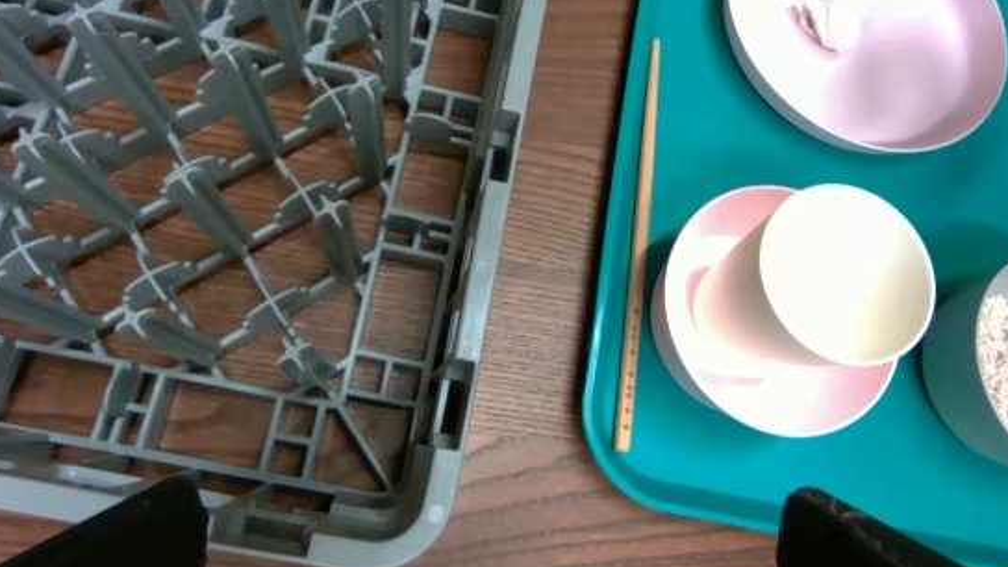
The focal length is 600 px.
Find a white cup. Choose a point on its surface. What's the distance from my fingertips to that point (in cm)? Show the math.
Where the fingertips would meet: pixel (488, 511), depth ~ 9.5 cm
White cup: pixel (816, 295), depth ~ 23.8 cm
Forward = object depth - fingertip depth = 23.8 - 9.5 = 14.3 cm
Right of the fingertips ~ 12.9 cm
Down from the fingertips ~ -3.5 cm
Straight-line distance = sqrt(forward**2 + right**2 + down**2) = sqrt(14.3**2 + 12.9**2 + (-3.5)**2) = 19.6 cm
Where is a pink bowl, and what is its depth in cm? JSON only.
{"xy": [897, 95], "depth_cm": 37.2}
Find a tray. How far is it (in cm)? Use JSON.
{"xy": [988, 195], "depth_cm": 37.2}
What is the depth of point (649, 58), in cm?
35.3
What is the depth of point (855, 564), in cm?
7.6
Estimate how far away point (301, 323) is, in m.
0.288
